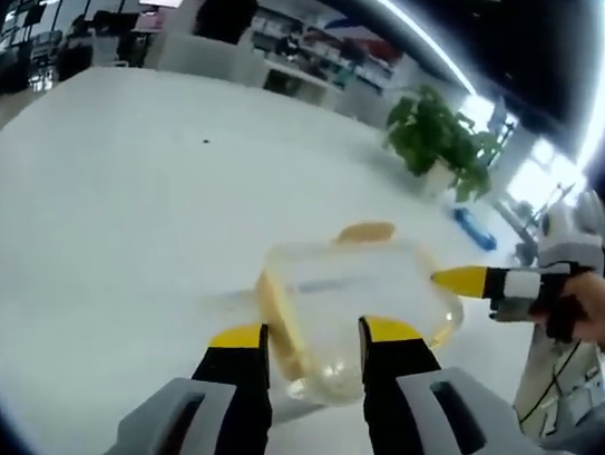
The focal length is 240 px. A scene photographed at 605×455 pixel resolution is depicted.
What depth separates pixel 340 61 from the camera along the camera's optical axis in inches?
119.60

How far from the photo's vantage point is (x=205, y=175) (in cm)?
29.4

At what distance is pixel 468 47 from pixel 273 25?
2.986m

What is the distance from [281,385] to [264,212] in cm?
19.8

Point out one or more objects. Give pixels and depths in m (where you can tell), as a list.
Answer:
- white counter [117, 225]: 0.180 m
- clear container [357, 303]

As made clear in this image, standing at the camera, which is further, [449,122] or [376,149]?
[376,149]

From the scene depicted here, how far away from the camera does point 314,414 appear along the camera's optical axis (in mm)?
136

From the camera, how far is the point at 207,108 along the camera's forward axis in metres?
0.487

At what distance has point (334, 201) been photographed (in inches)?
14.93

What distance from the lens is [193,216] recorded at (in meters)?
0.235

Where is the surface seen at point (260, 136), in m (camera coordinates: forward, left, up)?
(0.465, 0.090, 0.189)

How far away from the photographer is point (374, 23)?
261.4 centimetres

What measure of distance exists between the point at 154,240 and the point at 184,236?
0.031 meters

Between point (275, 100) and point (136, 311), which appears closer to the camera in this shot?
point (136, 311)

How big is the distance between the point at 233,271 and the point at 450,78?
4.969 meters

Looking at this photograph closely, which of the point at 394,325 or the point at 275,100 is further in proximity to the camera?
the point at 275,100

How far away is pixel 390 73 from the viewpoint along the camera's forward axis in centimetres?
331.1

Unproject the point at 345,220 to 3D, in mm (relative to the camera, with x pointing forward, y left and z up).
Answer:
(349, -65, 11)
